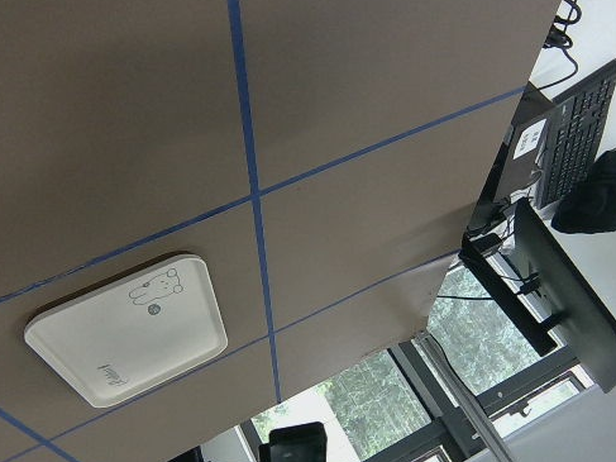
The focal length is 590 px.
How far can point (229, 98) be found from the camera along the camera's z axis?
1.808 ft

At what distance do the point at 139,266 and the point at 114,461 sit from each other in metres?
0.633

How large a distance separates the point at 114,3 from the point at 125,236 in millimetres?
268

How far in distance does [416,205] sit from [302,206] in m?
0.230

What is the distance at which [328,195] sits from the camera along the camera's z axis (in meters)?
0.761

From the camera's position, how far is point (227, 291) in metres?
0.829

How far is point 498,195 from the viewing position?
1133 millimetres

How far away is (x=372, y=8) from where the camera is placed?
21.75 inches

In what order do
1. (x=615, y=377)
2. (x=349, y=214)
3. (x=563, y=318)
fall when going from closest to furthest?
1. (x=349, y=214)
2. (x=615, y=377)
3. (x=563, y=318)

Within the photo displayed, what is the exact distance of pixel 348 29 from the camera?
558 mm

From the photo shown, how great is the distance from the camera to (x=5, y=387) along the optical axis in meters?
0.740

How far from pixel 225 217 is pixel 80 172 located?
194 mm

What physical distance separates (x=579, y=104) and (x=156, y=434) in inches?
40.26

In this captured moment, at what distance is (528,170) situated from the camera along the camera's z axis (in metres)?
1.109

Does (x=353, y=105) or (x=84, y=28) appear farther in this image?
(x=353, y=105)

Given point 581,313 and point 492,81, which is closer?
point 492,81

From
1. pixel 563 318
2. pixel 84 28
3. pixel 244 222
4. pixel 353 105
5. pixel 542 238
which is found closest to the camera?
pixel 84 28

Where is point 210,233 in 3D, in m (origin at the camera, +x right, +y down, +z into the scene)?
(-0.116, 0.003, 0.700)

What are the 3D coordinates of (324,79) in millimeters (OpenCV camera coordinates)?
(16, -151, 593)

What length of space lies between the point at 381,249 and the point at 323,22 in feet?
1.628

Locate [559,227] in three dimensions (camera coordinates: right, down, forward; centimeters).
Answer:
(65.8, -1.0, 153.7)

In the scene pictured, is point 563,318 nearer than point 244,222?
No

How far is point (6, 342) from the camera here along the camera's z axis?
0.671 meters
